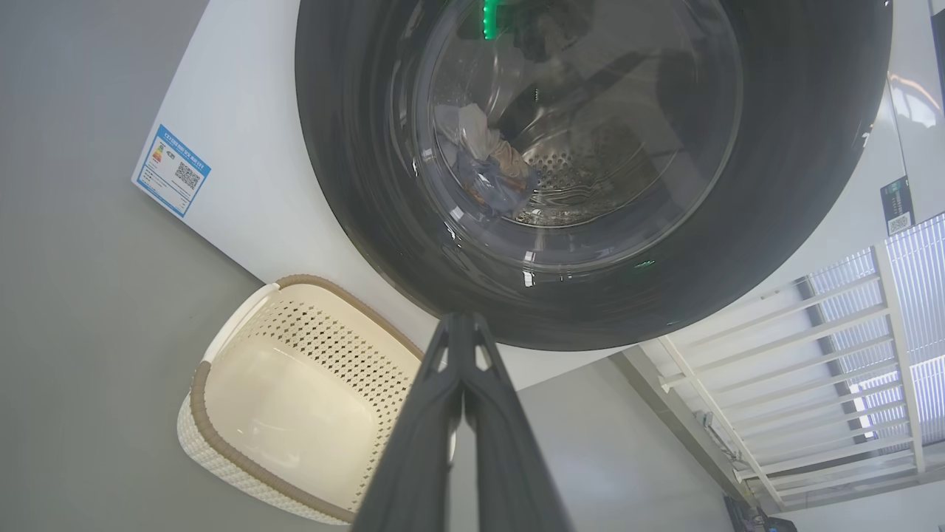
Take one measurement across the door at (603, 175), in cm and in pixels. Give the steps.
True span ≈ 46.8 cm
Endpoints: (317, 175), (850, 175)
Span in pixels = 850 - 317 = 533 px
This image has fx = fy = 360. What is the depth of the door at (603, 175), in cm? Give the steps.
Depth = focal length × true span / span in pixels = 360 × 46.8 / 533 = 31.6 cm
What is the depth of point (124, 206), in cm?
44.9
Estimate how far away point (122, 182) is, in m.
0.46
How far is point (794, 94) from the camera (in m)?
0.26
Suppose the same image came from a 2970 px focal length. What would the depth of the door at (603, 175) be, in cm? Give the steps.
Depth = focal length × true span / span in pixels = 2970 × 46.8 / 533 = 260.8 cm
